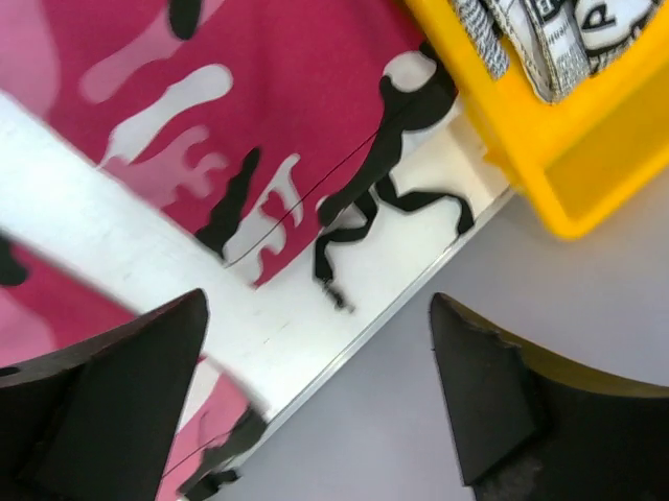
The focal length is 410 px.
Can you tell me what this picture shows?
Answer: A gripper's two dark fingers are over a white surface with pink, black and white camouflage-patterned items that have a black strap beside them, next to a yellow bin holding black and white printed items.
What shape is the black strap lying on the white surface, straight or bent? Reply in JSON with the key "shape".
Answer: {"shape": "bent"}
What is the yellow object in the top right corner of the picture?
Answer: a yellow plastic bin
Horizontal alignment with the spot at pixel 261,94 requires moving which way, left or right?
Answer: The answer is left.
